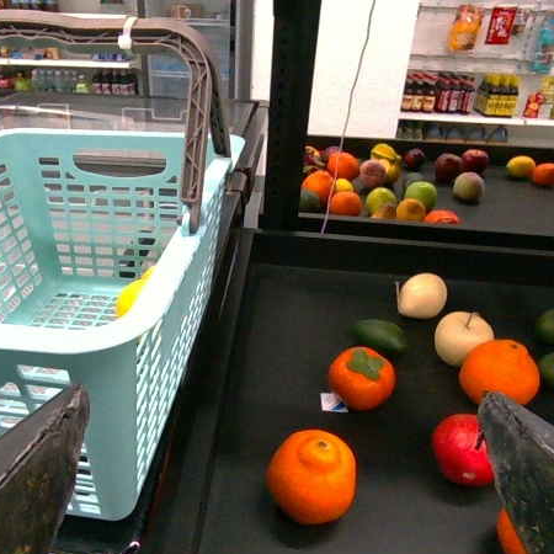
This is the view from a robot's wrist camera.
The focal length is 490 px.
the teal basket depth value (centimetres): 57.3
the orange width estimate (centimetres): 9.2
